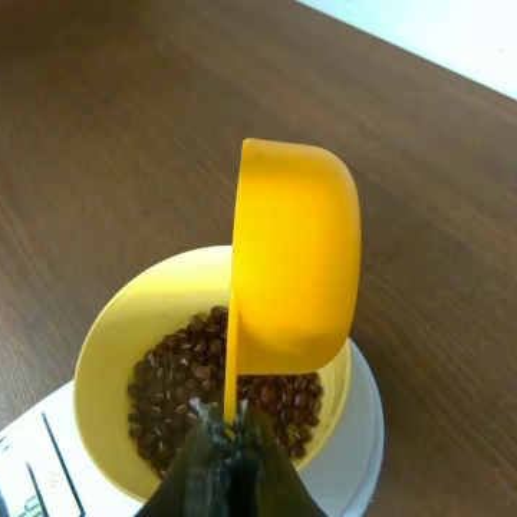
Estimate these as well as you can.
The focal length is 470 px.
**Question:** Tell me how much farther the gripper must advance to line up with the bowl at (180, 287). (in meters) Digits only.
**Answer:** 0.141

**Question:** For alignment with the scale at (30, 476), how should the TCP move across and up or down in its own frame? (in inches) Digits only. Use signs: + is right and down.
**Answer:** (-4.4, 5.4)

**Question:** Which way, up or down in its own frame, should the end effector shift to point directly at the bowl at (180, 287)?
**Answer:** down

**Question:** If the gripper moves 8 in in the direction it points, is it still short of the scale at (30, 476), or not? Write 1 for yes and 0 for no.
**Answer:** 0

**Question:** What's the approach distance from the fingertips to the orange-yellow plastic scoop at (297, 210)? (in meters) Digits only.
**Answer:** 0.027

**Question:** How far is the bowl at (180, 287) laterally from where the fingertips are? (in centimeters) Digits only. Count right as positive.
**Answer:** -3.1

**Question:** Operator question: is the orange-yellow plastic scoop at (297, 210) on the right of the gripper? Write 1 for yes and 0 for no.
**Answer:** 1

